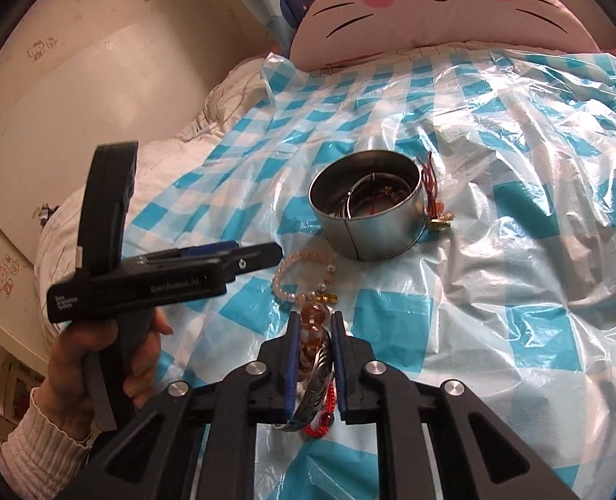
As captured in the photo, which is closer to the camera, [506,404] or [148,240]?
[506,404]

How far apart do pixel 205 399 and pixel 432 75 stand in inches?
26.59

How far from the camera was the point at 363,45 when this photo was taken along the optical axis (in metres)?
0.621

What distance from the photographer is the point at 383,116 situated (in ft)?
1.130

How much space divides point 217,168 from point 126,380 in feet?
1.372

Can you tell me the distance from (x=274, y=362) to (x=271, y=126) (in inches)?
22.93

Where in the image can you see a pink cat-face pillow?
[438,11]

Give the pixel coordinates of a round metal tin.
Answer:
(367,213)

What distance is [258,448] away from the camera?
4.65 inches

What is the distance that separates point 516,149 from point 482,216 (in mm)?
104

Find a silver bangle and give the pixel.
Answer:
(319, 377)

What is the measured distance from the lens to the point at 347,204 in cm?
23.0

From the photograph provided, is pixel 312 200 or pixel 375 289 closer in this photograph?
pixel 375 289

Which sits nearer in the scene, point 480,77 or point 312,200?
point 312,200

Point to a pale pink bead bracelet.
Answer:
[304, 276]

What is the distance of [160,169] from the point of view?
451 mm

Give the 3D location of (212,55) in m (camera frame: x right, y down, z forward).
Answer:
(-0.429, -0.864, 0.813)

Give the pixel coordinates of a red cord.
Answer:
(328,410)

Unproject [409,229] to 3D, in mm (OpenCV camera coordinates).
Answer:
(80, -16, 188)

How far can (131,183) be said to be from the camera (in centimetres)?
12.5

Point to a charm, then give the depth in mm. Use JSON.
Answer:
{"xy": [436, 213], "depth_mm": 189}

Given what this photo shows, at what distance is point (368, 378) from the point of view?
7.0cm

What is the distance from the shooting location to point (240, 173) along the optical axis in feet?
1.336
